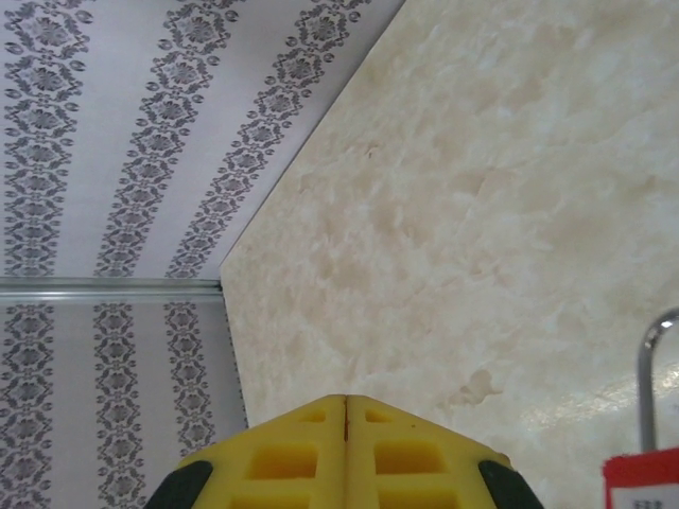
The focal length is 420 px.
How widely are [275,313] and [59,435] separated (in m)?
0.406

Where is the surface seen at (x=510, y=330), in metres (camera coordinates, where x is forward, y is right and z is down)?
(0.370, 0.152, 0.063)

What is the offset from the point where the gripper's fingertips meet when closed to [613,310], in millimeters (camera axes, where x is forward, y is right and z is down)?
(213, 202, 3)

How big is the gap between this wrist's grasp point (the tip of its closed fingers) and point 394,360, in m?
0.403

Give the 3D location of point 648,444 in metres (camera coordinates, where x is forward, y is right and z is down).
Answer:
(0.286, 0.214, 0.129)

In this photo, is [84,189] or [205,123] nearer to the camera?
[205,123]

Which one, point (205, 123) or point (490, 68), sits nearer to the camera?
point (490, 68)

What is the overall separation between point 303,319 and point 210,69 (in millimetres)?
366

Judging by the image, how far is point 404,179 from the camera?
482mm

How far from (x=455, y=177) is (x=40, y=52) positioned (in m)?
0.456

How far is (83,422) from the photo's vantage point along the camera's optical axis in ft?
2.322

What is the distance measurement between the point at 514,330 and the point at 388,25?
0.390 meters

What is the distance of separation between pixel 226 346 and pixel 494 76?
2.490 ft

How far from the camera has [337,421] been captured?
76 mm

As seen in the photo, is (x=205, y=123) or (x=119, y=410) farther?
(x=119, y=410)

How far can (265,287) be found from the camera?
0.742m

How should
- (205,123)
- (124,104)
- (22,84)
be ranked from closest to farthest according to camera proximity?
(22,84)
(124,104)
(205,123)

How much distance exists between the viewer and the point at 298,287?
65.4cm

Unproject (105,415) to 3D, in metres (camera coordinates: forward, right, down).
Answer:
(0.732, -0.415, 0.277)

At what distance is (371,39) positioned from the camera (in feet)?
1.751

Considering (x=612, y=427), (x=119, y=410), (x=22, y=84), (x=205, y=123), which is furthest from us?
(x=119, y=410)

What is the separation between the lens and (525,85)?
1.204 ft

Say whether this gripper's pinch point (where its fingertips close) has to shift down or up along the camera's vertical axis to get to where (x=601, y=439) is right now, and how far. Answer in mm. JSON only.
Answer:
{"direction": "down", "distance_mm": 100}

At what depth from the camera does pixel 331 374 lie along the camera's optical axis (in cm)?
57.7

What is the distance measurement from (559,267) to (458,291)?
0.101 meters

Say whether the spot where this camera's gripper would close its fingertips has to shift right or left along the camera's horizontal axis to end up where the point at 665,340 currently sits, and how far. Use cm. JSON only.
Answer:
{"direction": "right", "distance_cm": 22.0}

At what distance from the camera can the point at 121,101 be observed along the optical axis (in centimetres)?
51.2
